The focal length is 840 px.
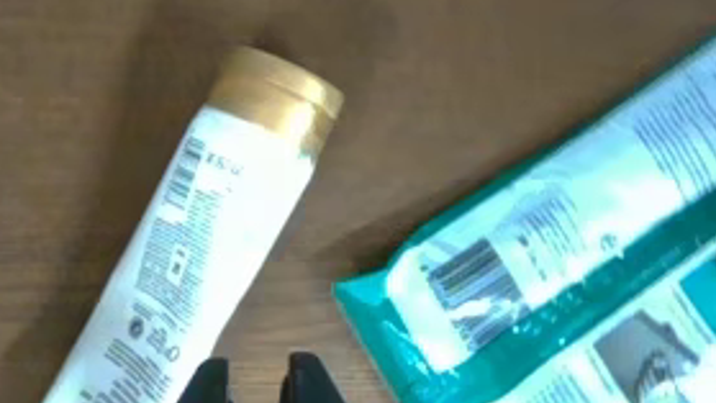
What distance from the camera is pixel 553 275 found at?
14.05 inches

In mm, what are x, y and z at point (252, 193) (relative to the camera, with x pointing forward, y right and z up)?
(292, -38, 3)

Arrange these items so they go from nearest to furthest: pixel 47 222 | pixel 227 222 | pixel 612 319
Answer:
pixel 227 222, pixel 47 222, pixel 612 319

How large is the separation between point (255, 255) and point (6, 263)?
0.100 m

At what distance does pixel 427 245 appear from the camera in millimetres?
352

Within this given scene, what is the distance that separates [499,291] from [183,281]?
0.132 meters

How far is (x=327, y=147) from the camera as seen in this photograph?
1.129 ft

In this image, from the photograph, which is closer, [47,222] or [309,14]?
[47,222]

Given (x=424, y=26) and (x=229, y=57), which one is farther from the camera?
(x=424, y=26)

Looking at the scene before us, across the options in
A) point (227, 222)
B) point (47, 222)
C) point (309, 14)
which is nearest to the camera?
point (227, 222)

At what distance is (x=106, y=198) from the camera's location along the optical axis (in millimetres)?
323

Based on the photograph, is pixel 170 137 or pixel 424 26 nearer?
pixel 170 137

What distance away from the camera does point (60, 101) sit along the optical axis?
316mm

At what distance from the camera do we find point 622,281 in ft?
1.190

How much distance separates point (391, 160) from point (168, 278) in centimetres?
10.8

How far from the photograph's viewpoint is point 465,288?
351 millimetres

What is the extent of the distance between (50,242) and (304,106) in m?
0.115

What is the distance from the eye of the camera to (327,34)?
0.341m

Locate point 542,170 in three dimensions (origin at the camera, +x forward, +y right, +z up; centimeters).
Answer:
(36.4, 7.7, 1.4)

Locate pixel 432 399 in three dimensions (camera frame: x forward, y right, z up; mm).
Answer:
(348, 28, -78)

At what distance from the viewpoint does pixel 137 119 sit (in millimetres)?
324

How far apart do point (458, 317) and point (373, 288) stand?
1.42 inches

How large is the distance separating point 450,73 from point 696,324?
0.146m
